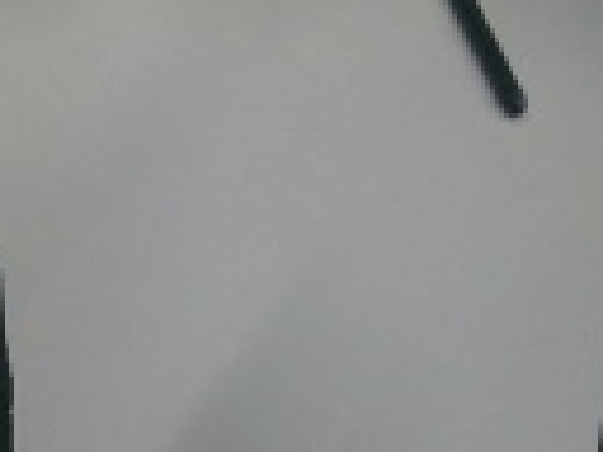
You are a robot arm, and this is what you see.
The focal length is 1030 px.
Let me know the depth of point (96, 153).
0.226m
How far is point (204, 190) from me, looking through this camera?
0.228m
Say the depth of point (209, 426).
0.195m
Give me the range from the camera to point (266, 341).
0.209m
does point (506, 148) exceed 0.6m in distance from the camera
No
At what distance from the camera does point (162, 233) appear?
0.218m
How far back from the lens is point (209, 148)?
0.235m
